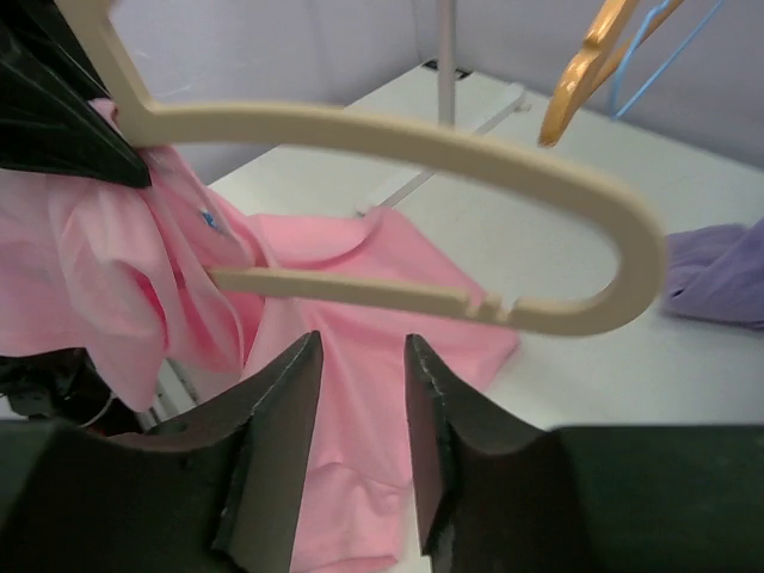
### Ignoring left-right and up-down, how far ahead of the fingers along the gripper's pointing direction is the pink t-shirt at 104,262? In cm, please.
8.1 centimetres.

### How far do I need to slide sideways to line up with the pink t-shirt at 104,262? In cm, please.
13.8 centimetres left.

